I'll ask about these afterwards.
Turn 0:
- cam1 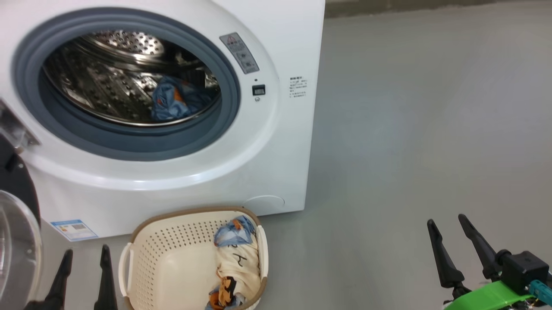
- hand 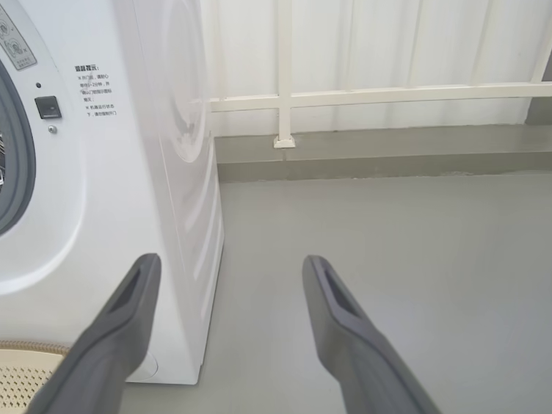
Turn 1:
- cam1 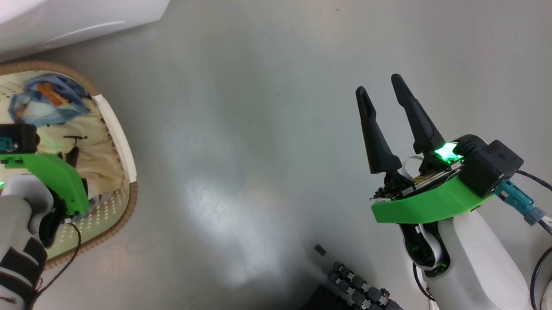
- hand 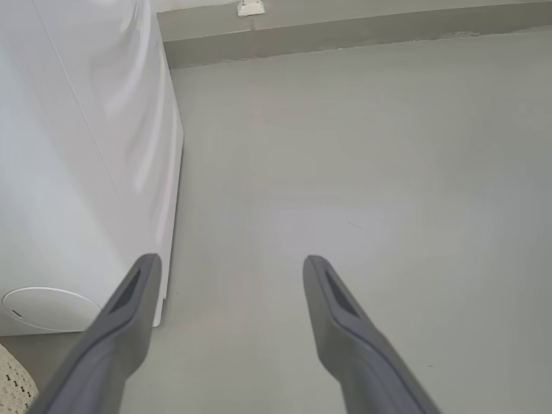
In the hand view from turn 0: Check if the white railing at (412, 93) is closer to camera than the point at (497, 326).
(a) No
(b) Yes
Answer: a
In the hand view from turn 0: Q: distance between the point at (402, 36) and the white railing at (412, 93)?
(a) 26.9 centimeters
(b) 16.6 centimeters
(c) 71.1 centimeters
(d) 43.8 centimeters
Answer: b
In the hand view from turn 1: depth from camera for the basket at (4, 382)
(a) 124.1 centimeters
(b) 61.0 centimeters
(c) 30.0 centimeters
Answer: c
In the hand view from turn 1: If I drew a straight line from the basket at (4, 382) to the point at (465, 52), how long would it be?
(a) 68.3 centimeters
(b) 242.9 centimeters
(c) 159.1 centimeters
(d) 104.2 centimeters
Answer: d
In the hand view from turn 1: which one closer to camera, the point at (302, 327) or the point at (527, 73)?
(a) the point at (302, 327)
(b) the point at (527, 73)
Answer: a
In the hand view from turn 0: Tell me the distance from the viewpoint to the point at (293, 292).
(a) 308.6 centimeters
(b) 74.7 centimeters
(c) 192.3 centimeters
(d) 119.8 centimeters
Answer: b
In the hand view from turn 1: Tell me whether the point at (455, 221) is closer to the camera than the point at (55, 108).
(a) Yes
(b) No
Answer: b
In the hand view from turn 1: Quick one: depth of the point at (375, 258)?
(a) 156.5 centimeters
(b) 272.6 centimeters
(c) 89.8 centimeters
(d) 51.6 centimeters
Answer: d
